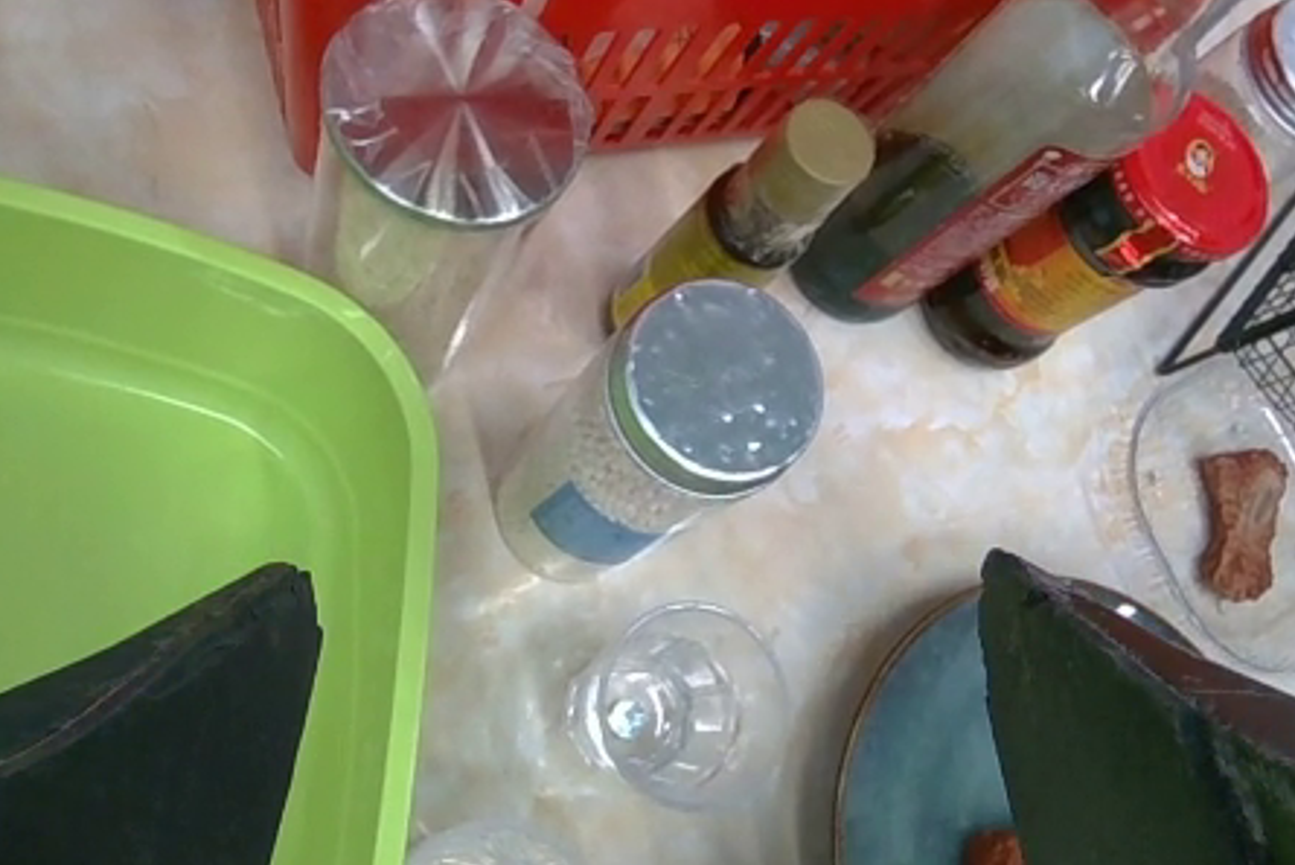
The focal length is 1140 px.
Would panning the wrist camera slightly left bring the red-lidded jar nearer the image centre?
no
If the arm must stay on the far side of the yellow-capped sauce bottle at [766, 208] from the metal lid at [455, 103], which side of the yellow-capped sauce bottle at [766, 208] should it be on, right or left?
right
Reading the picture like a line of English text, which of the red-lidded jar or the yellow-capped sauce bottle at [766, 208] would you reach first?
the yellow-capped sauce bottle
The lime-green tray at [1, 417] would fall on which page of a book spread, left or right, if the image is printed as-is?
left
